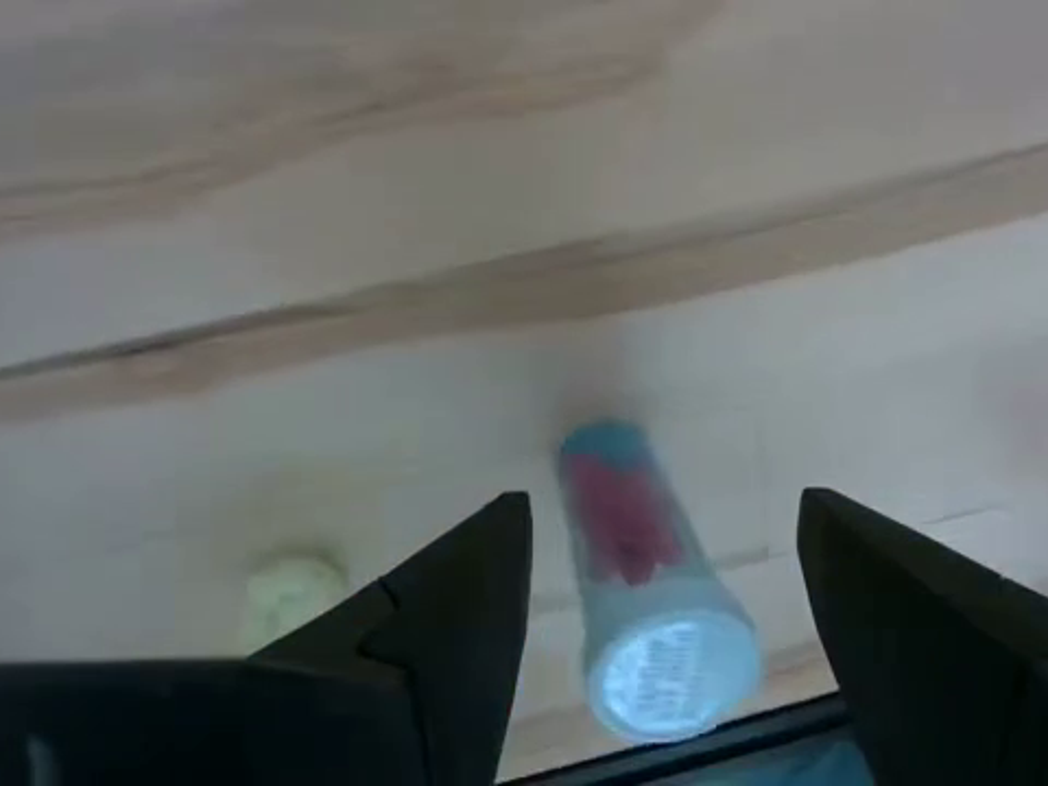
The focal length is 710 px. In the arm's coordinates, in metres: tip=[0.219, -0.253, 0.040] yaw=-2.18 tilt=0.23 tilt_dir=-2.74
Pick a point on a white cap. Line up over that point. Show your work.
White cap: at (673, 673)
Spot straight below the gripper: (665, 523)
Offset right in the picture ≈ -0.002 m
Offset up in the picture ≈ -0.013 m
Picture right, in the arm's axes = (cos(yaw), sin(yaw)) = (cos(-2.18), sin(-2.18)) = (-0.572, -0.820)
Picture up, in the arm's axes = (-sin(yaw), cos(yaw)) = (0.820, -0.572)
Move = offset right × picture right + offset up × picture up = -0.002 × (-0.572, -0.820) + (-0.013) × (0.820, -0.572) = (-0.010, 0.009) m
Target = tip + move = (0.219, -0.253) + (-0.010, 0.009) = (0.209, -0.244) m
Distance to move = √((-0.010)² + 0.009²) = 0.013 m
Lined up before the move (within 0.02 m)? 0.013 < 0.02, so yes
